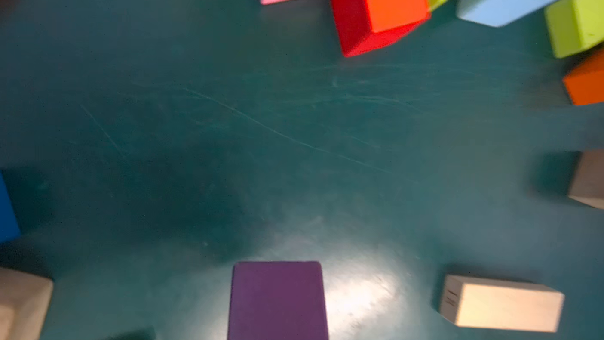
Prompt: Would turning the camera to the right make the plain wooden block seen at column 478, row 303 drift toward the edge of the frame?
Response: no

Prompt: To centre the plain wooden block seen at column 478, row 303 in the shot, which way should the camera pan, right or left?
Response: right

